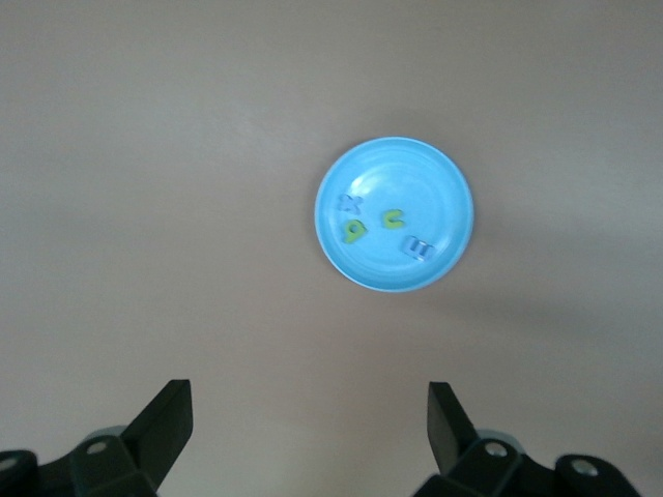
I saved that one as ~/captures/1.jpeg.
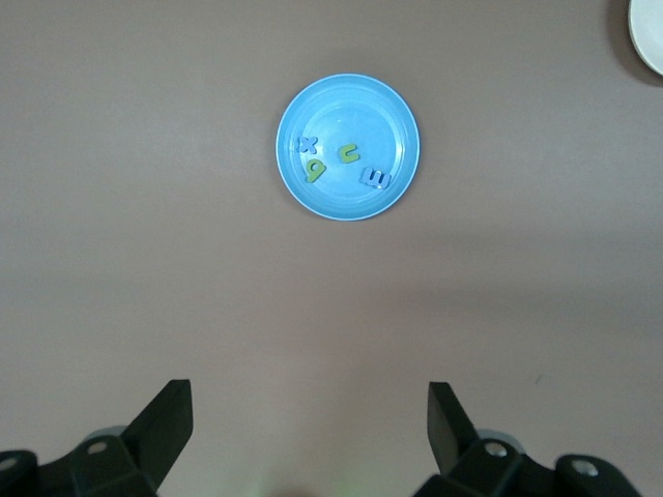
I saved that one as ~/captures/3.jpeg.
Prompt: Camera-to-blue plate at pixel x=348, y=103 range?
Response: 56.6 cm.

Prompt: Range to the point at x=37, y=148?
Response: 59.1 cm.

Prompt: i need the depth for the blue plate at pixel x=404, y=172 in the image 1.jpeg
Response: 52.7 cm.

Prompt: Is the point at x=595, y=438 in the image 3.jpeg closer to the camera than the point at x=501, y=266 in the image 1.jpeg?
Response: No.

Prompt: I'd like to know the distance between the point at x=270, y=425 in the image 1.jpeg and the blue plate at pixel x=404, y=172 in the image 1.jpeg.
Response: 42.7 cm.

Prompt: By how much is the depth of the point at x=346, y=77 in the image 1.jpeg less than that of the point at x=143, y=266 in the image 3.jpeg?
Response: 10.0 cm.

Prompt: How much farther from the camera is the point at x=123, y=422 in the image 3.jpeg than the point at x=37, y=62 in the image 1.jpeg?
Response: 10.9 cm.

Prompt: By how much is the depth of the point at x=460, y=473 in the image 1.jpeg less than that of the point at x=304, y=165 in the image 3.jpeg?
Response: 48.8 cm.

